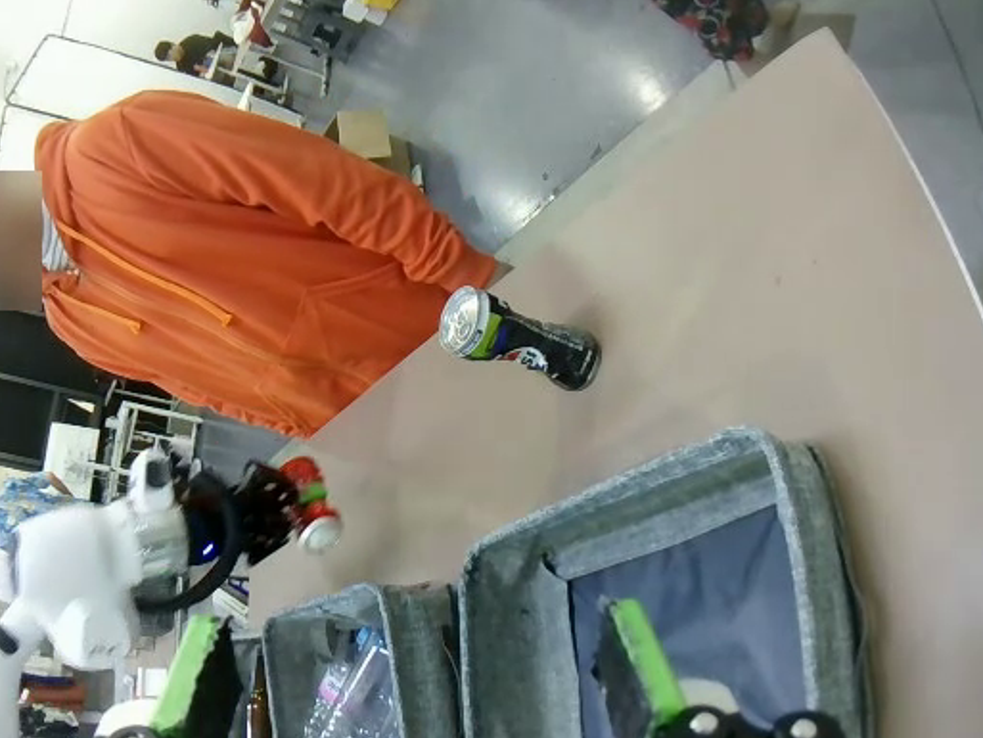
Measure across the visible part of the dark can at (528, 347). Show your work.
Actual size ≈ 14.0 cm
Edges: (443, 312), (594, 374)
Size in pixels = √((594 − 443)² + (374 − 312)²) = 163 px
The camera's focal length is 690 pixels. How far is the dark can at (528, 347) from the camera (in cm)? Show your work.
Distance = focal length × actual size / size in pixels = 690 × 14.0 / 163 = 59.3 cm
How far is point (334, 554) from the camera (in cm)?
94.7
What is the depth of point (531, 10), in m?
2.539
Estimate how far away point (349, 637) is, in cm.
81.2
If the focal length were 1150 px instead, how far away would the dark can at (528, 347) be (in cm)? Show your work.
Distance = focal length × actual size / size in pixels = 1150 × 14.0 / 163 = 98.8 cm
